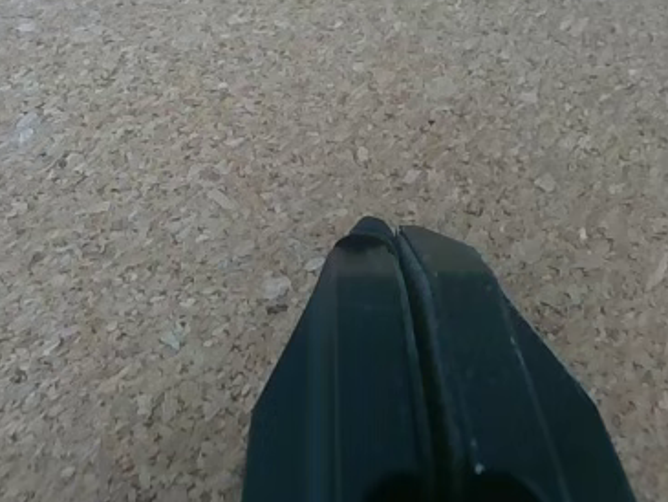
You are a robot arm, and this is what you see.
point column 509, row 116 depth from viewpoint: 130 mm
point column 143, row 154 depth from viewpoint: 123 mm
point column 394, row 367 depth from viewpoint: 71 mm
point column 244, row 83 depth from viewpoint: 135 mm
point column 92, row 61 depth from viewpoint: 139 mm
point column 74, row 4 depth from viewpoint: 151 mm
